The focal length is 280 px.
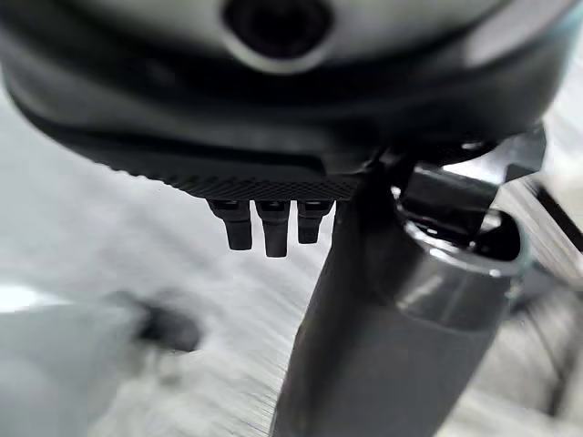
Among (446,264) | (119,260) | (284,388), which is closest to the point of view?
(446,264)

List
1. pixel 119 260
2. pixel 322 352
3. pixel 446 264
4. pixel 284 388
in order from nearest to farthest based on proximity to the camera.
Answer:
pixel 446 264, pixel 322 352, pixel 284 388, pixel 119 260

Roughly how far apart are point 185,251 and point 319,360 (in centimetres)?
50.5

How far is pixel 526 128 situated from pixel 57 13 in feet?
0.306

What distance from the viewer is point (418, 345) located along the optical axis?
0.069 meters

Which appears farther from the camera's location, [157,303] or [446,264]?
[157,303]

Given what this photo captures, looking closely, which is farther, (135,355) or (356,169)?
(135,355)

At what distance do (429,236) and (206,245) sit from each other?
0.528 meters

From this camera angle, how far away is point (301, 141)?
6.1cm

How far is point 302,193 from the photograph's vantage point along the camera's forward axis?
0.086 metres

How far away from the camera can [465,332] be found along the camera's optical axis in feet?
0.215

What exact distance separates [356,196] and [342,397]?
59mm

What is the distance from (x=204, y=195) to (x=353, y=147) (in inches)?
2.02

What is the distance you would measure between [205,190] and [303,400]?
0.242 feet

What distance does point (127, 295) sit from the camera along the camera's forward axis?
0.501m

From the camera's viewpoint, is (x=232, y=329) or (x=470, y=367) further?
(x=232, y=329)

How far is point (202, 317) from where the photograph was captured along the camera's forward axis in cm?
53.9

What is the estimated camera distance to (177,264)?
526mm

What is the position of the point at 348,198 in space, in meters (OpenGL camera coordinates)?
(0.014, 0.009, -0.087)

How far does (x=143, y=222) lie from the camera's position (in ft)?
1.678

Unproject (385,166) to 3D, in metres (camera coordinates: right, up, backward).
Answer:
(0.021, 0.016, -0.071)

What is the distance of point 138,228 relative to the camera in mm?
509

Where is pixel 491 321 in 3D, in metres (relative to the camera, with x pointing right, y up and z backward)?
(0.045, -0.022, -0.066)
